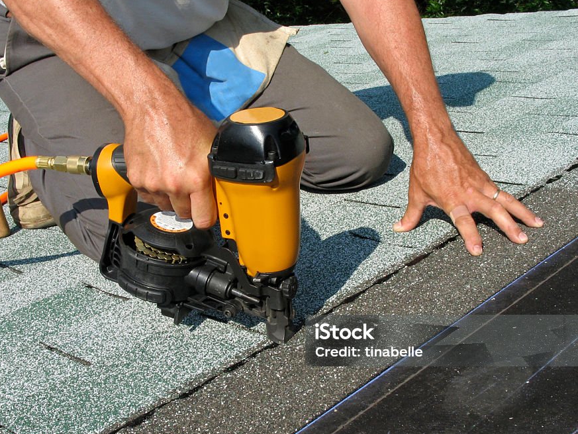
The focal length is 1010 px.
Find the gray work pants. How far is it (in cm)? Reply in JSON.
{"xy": [98, 124], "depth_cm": 147.7}
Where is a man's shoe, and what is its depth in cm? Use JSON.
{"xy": [23, 187], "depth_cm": 165.0}
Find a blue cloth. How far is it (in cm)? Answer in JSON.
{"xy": [215, 77], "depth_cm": 162.3}
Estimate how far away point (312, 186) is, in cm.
164.7
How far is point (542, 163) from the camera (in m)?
1.577
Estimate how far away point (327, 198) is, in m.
1.625
